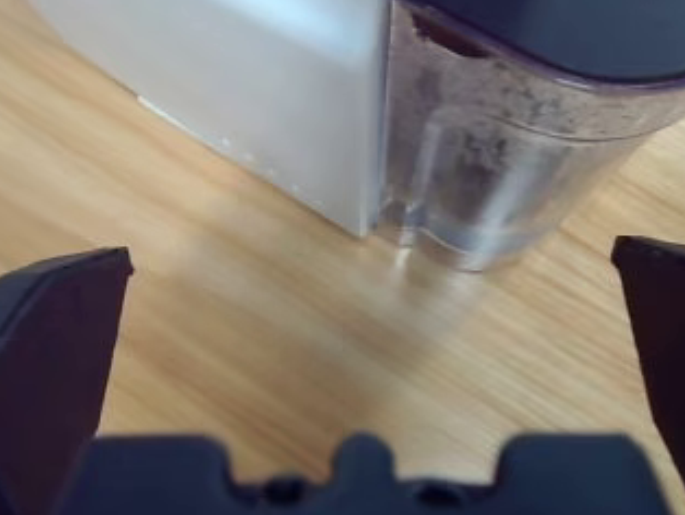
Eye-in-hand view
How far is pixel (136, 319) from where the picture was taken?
Approximately 11 inches
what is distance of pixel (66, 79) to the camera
Approximately 12 inches
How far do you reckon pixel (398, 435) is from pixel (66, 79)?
Approximately 9 inches
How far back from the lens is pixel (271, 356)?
Approximately 11 inches
